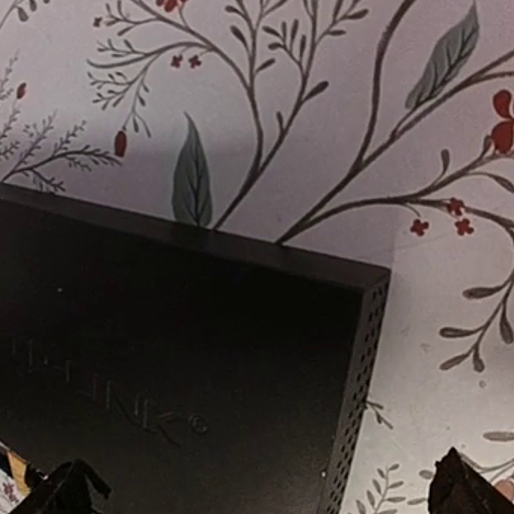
In the gripper's frame, the boxy black power adapter sits relative to its pointing line, up or down, at 0.6 centimeters up.
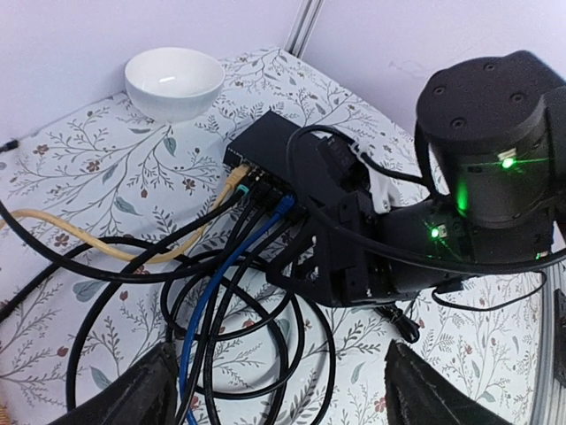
In the gripper's frame, the white bowl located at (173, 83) sits relative to its pointing line, up or down, at 8.1 centimeters up.
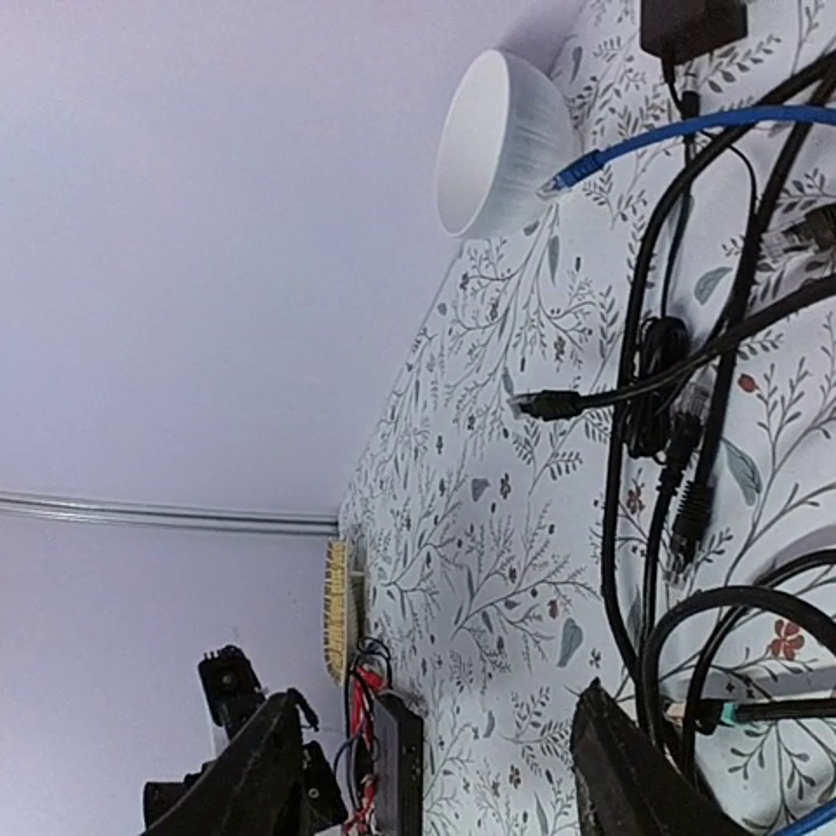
In the gripper's frame, the black power adapter located at (681, 30) sits relative to its pointing line, up or down, at 15.3 centimeters up.
